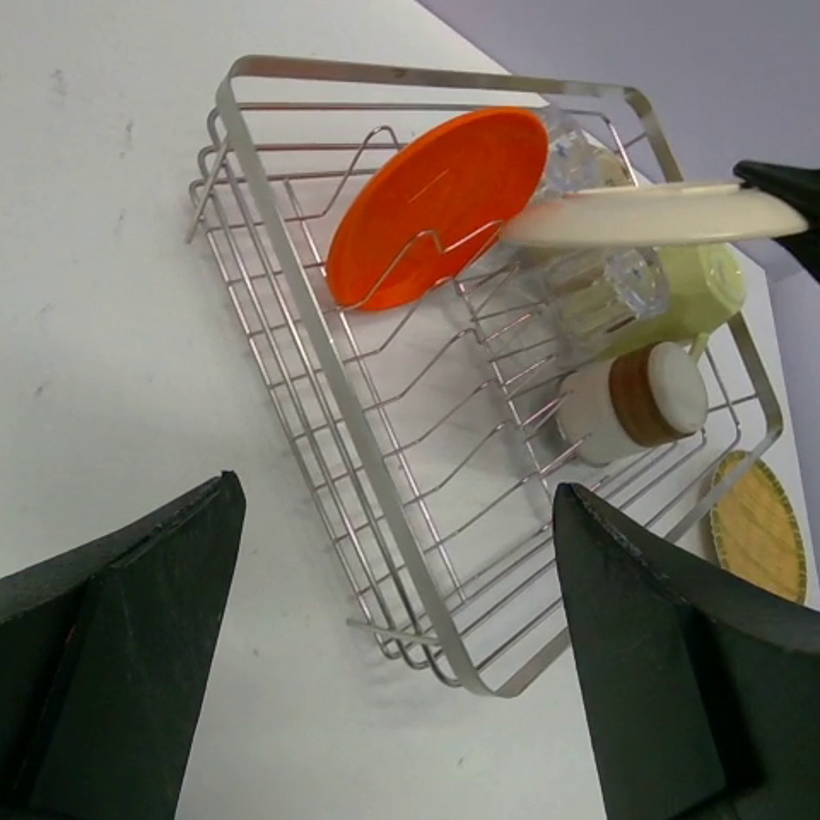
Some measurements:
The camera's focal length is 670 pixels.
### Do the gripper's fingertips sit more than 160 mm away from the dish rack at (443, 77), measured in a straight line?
Yes

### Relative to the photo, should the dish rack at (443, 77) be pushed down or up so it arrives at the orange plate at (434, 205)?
down

